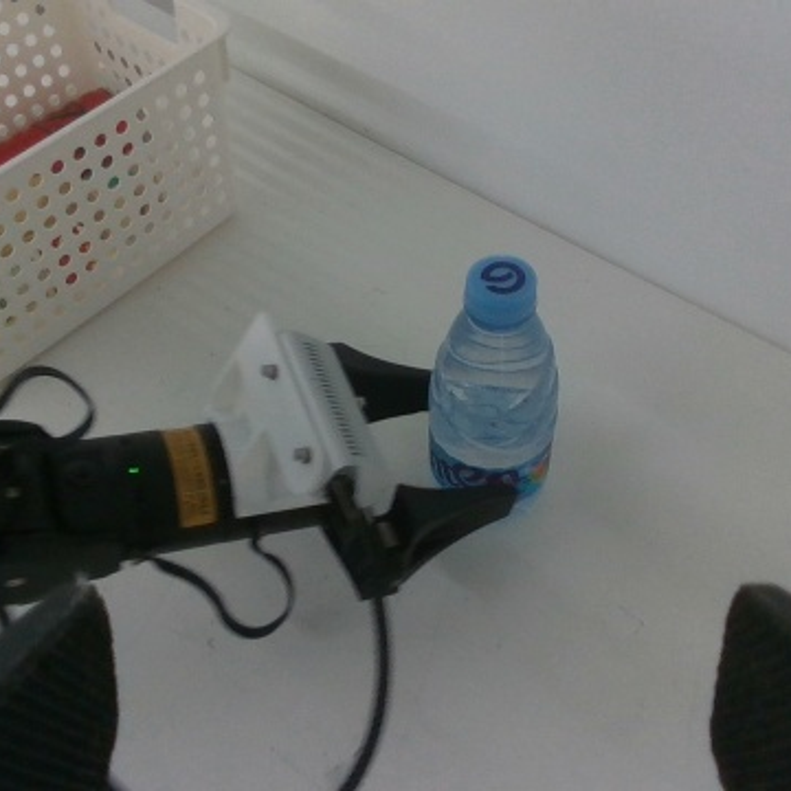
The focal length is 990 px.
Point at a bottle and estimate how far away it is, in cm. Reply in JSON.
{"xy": [497, 365], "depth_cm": 44.7}
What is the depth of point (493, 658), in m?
0.49
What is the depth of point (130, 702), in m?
0.48
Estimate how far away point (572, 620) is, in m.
0.50
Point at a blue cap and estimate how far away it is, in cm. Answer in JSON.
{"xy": [502, 282], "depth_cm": 43.2}
